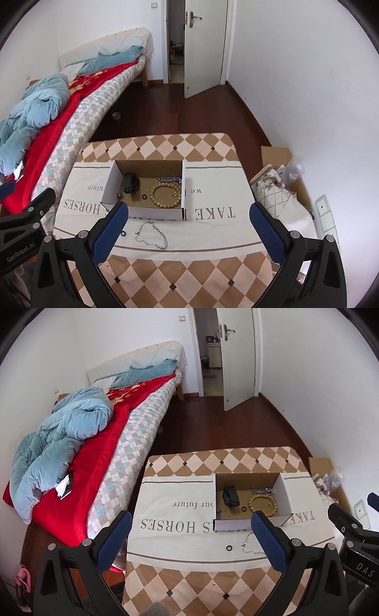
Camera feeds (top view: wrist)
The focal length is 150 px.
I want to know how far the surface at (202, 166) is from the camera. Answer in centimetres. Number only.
41.9

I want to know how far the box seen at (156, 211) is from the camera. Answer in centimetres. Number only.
27.2

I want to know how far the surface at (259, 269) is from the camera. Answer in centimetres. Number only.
23.3

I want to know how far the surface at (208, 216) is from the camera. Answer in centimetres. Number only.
32.3

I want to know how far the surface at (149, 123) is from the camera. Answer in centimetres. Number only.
130.5

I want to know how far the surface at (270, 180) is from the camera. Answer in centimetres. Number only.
66.5

